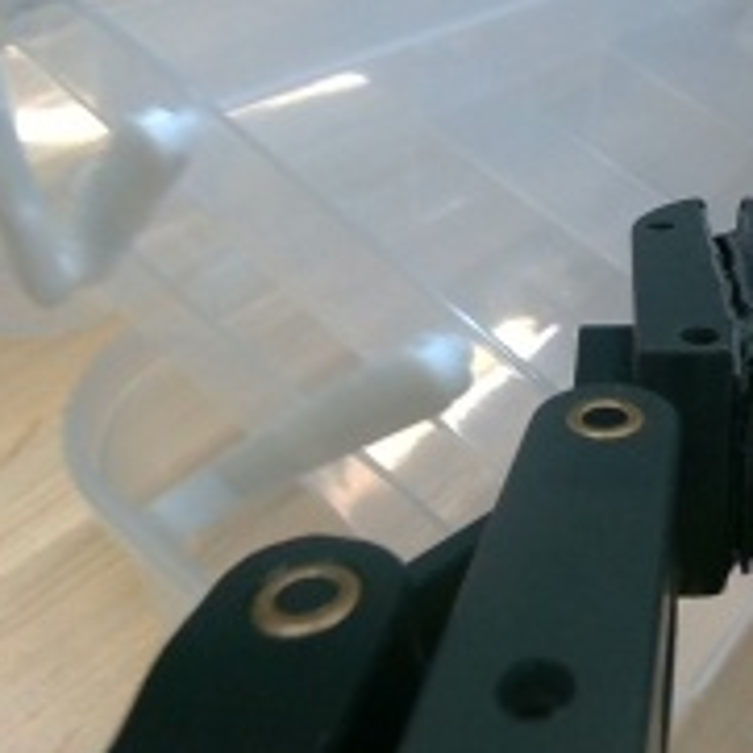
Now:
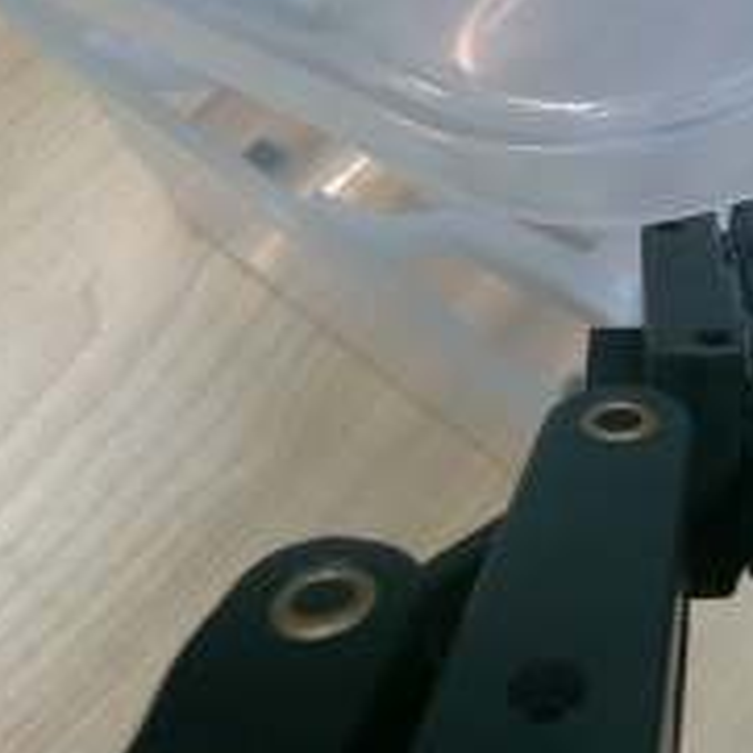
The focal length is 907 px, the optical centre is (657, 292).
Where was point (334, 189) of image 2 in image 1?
hidden
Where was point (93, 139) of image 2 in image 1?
[106, 581]
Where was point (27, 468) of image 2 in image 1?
out of view
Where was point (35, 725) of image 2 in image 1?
out of view
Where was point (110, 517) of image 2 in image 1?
out of view
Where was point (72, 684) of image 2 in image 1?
out of view
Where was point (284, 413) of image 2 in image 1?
out of view
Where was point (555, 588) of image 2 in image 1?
on the gripper
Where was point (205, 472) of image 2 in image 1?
out of view
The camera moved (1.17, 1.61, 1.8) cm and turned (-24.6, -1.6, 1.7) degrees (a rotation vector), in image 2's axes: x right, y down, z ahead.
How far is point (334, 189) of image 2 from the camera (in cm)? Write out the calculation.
Same point in image 1: hidden, so can't triangulate
Estimated depth ≈ 27.4 cm
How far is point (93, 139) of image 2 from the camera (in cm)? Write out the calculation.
Same point in image 1: (106, 581)
Lens distortion: small
With the camera's turn undone = (106, 581) rotated by (24.6, 1.6, -1.7) degrees = (166, 195)
Parallax in x = 166 - 93 = 73 px
Pixels from centre = 166 - 657 = -491 px
Depth = (focal length * move right - pixels from centre * move ahead) / parallax = (907 * 1.17 - (-491) * 1.8) / 73 = (1061.19 - (-883.8)) / 73 = 1944.99 / 73 = 26.6 cm
